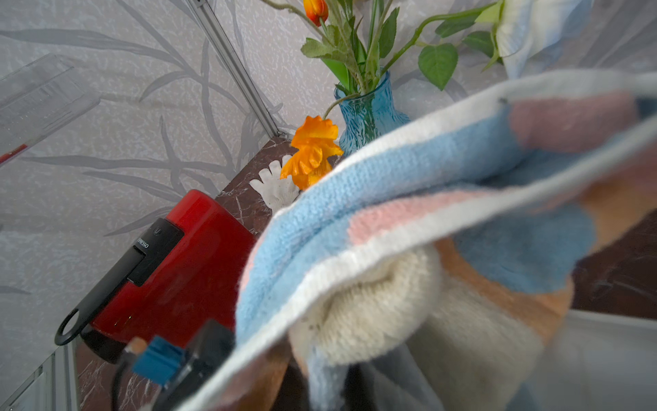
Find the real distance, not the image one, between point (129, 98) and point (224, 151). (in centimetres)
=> about 24.2cm
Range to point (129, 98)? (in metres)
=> about 0.525m
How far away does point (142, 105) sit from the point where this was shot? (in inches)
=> about 21.4in
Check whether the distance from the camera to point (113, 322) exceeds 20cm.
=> yes
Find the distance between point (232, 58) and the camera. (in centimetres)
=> about 62.6cm
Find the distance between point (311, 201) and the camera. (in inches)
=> about 2.6in
